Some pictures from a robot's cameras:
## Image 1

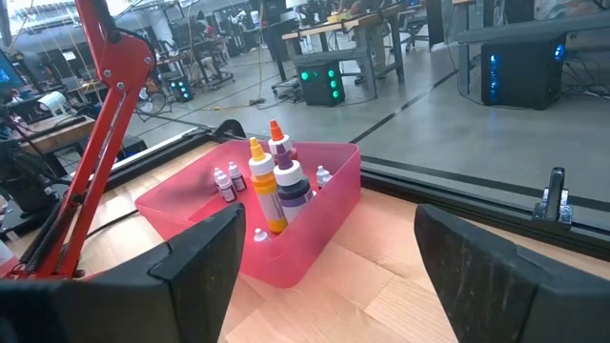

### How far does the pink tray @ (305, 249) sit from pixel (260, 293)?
About 0.06 m, straight-line.

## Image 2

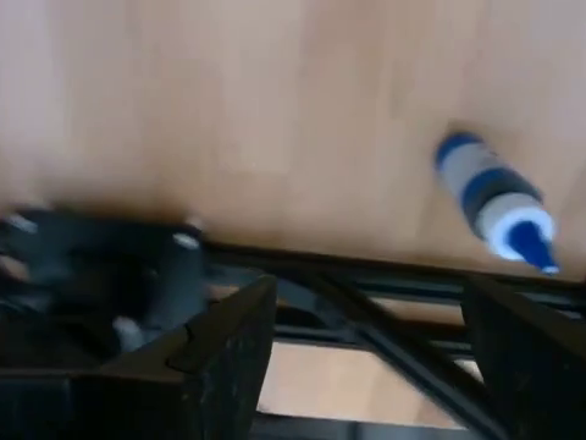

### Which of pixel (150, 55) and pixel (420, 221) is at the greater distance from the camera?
Pixel (420, 221).

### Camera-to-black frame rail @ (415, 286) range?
0.27 m or so.

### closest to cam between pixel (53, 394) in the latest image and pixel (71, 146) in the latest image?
Pixel (53, 394) in the latest image, by the look of it.

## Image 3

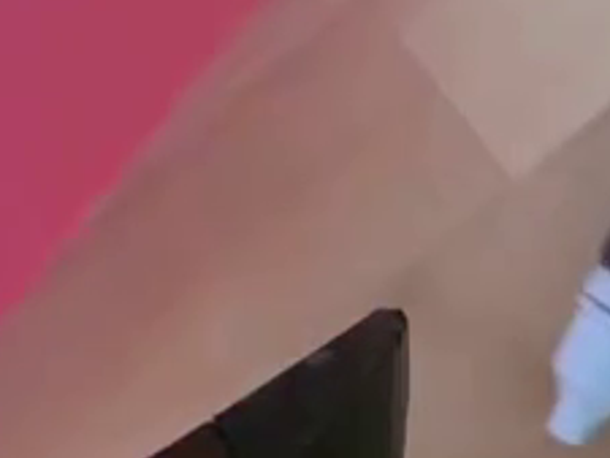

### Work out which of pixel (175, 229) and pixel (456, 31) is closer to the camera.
The nearer one is pixel (456, 31).

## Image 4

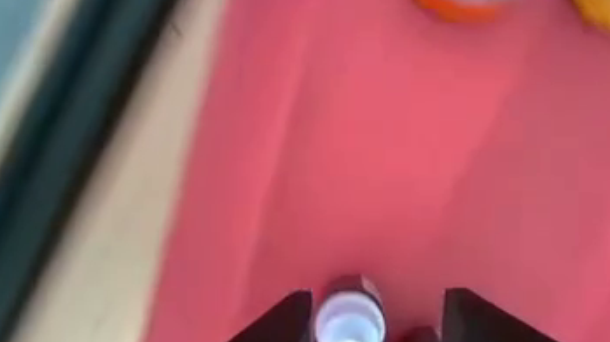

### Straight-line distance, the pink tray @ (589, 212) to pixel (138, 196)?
0.14 m

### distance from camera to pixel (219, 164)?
I'd say 0.18 m.

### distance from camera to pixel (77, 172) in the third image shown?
It's roughly 0.19 m from the lens.

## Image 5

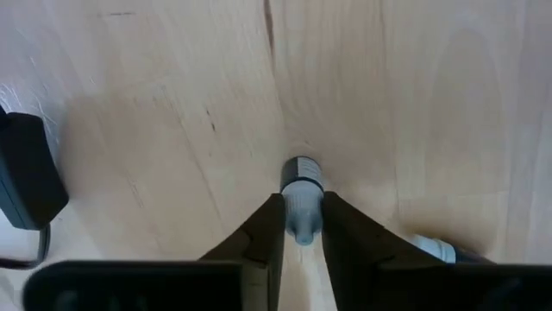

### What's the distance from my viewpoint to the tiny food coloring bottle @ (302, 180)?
It's about 0.11 m away.

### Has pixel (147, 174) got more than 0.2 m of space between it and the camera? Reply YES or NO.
NO

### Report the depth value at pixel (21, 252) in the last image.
I'd estimate 0.19 m.

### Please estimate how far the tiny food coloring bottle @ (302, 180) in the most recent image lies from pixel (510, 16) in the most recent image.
Around 0.09 m, point to point.

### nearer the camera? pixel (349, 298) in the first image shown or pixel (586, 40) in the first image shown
Pixel (349, 298) in the first image shown is closest.

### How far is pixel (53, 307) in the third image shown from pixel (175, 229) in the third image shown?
They're about 0.03 m apart.

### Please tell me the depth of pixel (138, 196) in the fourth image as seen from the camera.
That's 0.18 m.

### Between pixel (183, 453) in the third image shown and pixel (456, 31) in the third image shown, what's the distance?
0.11 m or so.

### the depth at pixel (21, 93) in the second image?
Close to 0.24 m.

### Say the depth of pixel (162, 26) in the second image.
That's 0.22 m.

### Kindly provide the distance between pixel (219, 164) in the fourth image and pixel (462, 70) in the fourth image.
Roughly 0.08 m in a straight line.

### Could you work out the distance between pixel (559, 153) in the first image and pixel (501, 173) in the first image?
roughly 0.34 m

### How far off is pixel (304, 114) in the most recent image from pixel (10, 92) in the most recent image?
It comes to 0.15 m.

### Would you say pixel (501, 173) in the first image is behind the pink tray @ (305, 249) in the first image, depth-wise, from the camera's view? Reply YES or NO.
YES

